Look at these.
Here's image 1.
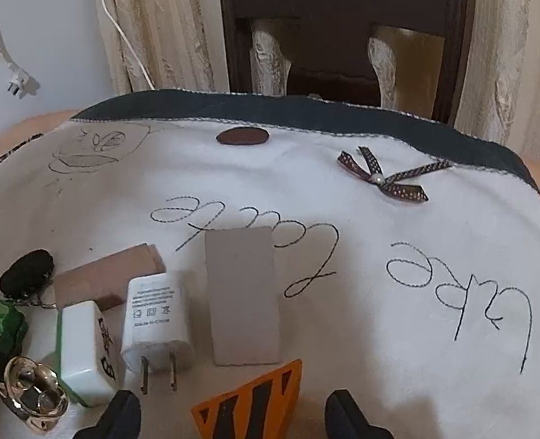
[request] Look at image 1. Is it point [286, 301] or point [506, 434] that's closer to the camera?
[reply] Point [506, 434].
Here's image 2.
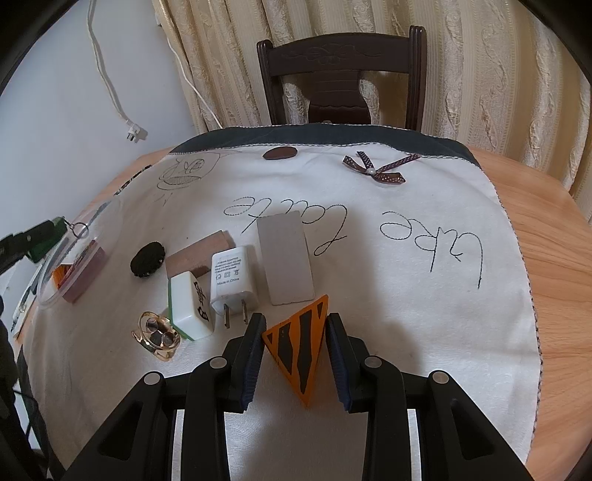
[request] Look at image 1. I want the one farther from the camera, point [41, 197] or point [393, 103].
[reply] Point [393, 103].
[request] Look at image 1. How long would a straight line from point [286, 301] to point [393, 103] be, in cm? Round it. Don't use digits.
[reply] Forty-six centimetres.
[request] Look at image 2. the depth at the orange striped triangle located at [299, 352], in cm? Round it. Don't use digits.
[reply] Nine centimetres.
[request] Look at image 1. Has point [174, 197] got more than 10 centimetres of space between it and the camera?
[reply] Yep.
